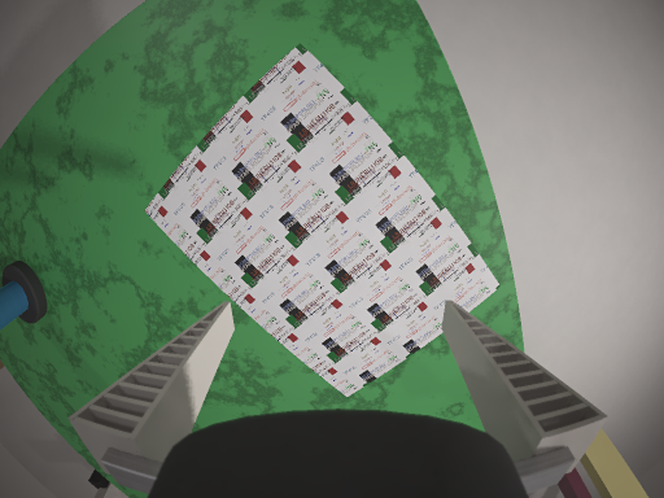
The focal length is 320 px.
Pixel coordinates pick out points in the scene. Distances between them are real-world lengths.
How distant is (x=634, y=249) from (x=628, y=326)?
440mm

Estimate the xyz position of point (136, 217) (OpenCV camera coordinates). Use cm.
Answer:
(-19.3, -3.1, 28.0)

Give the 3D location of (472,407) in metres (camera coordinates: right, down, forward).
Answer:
(0.183, 0.207, 0.360)

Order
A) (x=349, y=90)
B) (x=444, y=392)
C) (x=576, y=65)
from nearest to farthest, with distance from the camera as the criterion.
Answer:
(x=349, y=90) → (x=444, y=392) → (x=576, y=65)

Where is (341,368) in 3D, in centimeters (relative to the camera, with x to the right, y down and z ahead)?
(1.0, 12.9, 33.4)

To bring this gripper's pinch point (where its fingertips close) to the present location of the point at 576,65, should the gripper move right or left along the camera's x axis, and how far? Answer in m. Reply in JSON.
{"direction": "right", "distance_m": 0.839}

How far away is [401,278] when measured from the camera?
0.298 metres

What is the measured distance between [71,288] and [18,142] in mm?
198

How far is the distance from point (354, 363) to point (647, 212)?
149.9 centimetres

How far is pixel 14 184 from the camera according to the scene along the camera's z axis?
10.38 inches

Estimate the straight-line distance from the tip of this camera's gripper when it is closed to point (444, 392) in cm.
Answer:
27.7

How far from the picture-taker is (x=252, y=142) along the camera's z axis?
25.8 centimetres

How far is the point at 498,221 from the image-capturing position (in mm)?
279

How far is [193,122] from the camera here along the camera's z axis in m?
0.251

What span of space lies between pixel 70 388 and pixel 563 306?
60.12 inches

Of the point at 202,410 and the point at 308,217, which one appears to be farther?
the point at 202,410

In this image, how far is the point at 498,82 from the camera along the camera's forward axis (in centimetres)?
81.1

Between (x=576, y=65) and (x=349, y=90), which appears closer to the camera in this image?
(x=349, y=90)

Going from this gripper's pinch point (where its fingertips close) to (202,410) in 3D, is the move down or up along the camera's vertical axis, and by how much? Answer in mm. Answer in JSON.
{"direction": "down", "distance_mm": 178}

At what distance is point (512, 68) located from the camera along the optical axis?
0.791m

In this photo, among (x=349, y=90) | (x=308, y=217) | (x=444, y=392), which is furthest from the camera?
(x=444, y=392)

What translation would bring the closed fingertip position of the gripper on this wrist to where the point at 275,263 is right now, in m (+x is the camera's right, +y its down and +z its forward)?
(-0.054, -0.018, 0.144)

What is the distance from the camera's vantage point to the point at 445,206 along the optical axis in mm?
275

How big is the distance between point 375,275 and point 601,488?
1.746 metres

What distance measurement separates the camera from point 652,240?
3.176 feet

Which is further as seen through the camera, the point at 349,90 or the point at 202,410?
the point at 202,410

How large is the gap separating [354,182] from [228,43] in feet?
0.542
